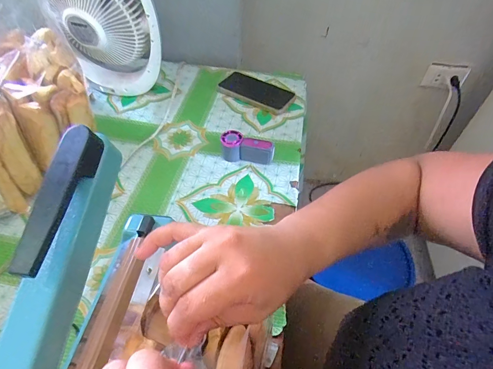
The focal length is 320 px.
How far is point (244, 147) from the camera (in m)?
0.546
